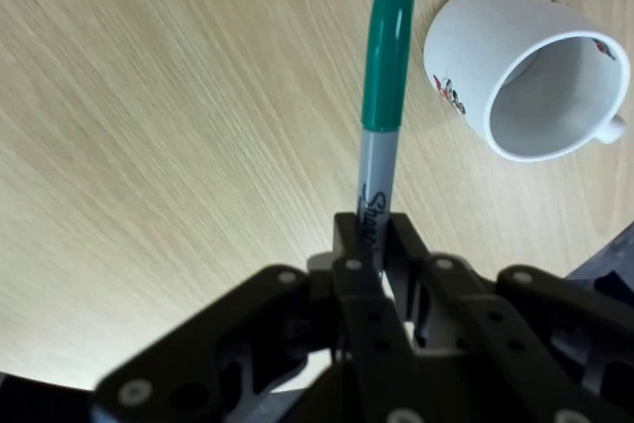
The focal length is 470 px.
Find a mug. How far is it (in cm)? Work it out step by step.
Location: (524, 109)
Opposite edges: (441, 10), (615, 140)
Size in pixels = √((615 - 441)² + (140 - 10)²) = 217 px
True size ≈ 15.0 cm
Depth = focal length · true size / size in pixels = 470 · 15.0 / 217 = 32.5 cm
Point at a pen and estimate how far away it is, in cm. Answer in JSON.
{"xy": [390, 24], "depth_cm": 14.4}
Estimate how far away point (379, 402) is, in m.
0.07
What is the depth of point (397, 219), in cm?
16.0
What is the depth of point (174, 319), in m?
0.53
